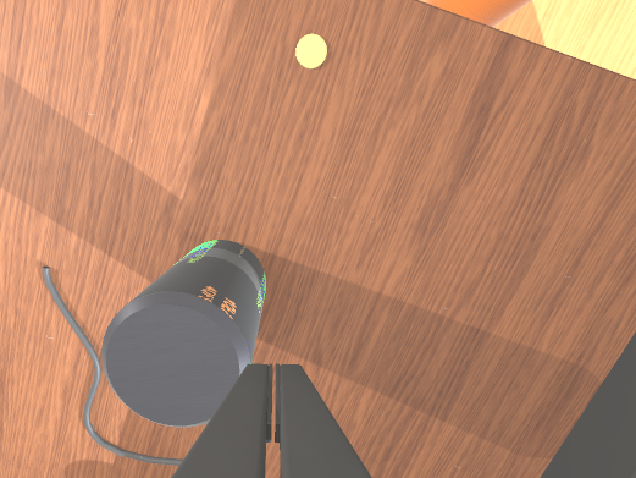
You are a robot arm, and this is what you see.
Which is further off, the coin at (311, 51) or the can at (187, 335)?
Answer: the coin
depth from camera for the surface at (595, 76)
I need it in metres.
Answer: 0.255m
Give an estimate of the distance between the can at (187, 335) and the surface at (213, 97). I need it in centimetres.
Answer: 16.8cm
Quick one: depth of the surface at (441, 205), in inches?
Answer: 10.3in
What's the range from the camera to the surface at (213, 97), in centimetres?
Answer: 23.4cm
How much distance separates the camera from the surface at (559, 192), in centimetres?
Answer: 26.8cm
